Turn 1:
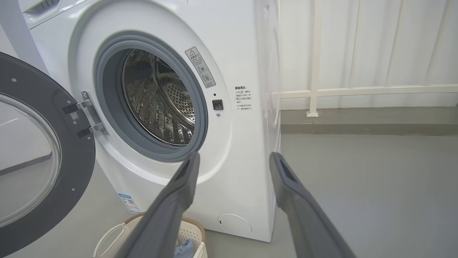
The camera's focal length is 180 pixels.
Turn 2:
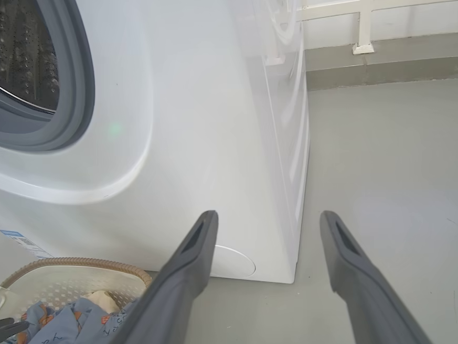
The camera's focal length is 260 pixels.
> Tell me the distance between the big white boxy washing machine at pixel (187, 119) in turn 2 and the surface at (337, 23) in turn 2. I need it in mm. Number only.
792
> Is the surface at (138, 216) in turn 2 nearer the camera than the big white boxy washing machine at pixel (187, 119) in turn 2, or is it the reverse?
big white boxy washing machine at pixel (187, 119) in turn 2
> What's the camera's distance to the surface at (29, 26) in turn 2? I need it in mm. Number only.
471
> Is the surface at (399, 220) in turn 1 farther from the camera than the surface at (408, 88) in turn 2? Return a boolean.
false
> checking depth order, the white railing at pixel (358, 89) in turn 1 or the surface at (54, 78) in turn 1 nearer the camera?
surface at (54, 78) in turn 1
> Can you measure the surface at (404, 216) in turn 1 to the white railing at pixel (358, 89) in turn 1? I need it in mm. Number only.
601
